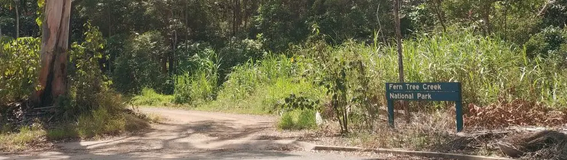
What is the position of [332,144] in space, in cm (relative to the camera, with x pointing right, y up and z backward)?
(100, -131, -1131)

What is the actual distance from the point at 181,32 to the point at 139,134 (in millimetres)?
16646

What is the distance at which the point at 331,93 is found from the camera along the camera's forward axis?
1268 cm

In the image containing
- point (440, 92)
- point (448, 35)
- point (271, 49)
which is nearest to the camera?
point (440, 92)

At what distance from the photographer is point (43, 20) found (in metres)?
15.5

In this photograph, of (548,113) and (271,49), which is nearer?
(548,113)

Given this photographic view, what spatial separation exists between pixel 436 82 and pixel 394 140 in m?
1.34

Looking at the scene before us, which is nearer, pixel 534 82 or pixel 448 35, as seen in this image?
pixel 534 82

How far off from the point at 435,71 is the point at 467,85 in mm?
850

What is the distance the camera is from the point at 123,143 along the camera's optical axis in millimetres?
12805

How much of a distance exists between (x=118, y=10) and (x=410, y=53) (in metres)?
20.5

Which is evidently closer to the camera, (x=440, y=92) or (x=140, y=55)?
(x=440, y=92)

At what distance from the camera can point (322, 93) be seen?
14.9 m

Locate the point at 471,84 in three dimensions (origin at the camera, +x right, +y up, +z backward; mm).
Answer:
(4316, -105, -12688)

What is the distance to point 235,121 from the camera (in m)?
16.8

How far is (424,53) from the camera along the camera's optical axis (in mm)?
14336

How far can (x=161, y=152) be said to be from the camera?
1146 centimetres

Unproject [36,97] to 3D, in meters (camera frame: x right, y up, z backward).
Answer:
(-7.00, -0.49, -15.66)

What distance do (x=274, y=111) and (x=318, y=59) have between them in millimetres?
7151

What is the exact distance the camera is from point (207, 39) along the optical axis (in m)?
31.1

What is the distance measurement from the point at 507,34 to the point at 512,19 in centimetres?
64

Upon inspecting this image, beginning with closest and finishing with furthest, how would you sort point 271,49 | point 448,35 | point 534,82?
point 534,82
point 448,35
point 271,49

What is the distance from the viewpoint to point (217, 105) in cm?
2203
